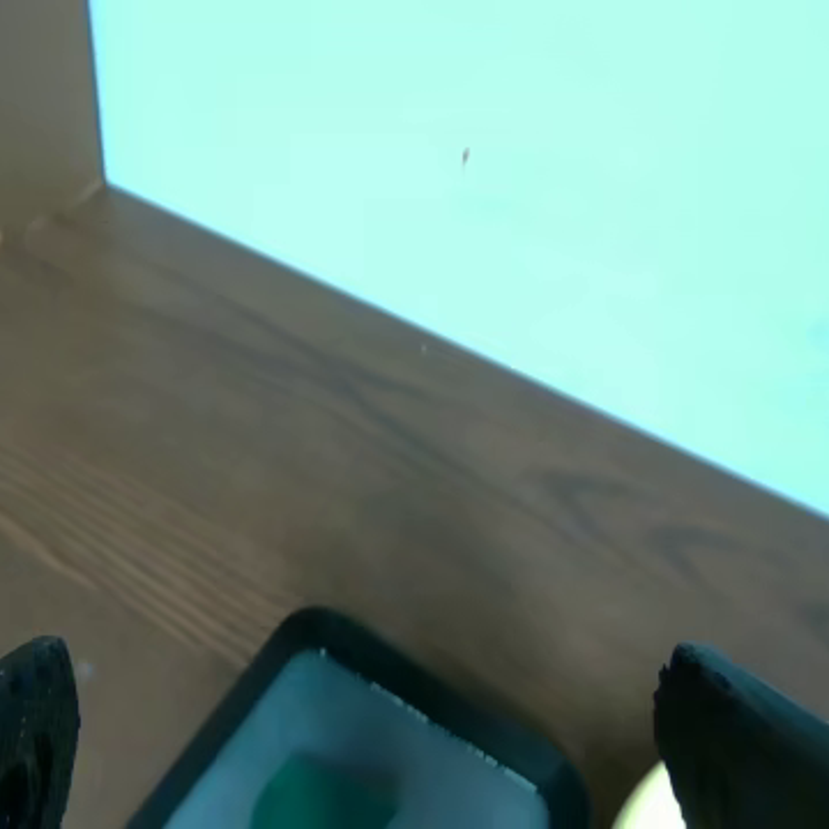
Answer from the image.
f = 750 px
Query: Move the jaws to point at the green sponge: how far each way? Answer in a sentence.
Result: Lining up the fingers on the green sponge means moving them 2.2 centimetres left and 25.5 centimetres down.
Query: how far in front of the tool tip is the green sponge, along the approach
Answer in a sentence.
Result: Ignoring sideways offset, the green sponge is ahead of the fingertips along the gripper's pointing direction by 17.6 centimetres.
